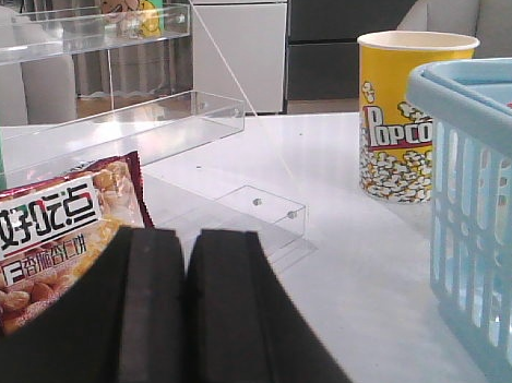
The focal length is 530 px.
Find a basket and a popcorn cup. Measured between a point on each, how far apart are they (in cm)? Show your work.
Basket: pixel (479, 102), depth ≈ 30.5 cm
Popcorn cup: pixel (395, 129), depth ≈ 57.3 cm
Gap across the image ≈ 5.7 cm
Depth gap = 57.3 - 30.5 = 26.8 cm
Total distance = √(gap across the image² + depth gap²) = √(5.7² + 26.8²) = 27.4 cm
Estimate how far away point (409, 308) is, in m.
0.428
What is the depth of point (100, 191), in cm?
38.1
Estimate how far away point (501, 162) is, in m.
0.312
